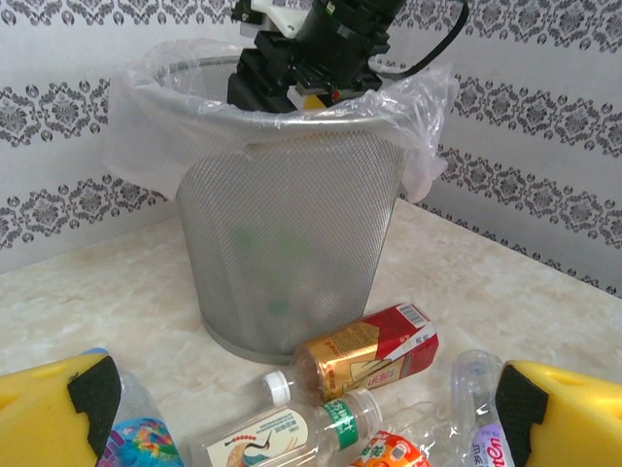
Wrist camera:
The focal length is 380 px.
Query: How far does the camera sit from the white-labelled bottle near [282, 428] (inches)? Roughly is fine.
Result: I'd say 12 inches.
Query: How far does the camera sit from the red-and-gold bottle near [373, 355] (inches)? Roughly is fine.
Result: I'd say 14 inches.
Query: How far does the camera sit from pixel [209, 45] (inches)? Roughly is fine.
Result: I'd say 17 inches.
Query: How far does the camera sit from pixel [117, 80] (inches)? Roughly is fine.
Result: I'd say 12 inches.
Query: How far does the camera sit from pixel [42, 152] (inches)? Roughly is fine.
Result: I'd say 20 inches.
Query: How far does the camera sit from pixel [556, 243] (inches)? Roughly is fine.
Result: I'd say 26 inches.
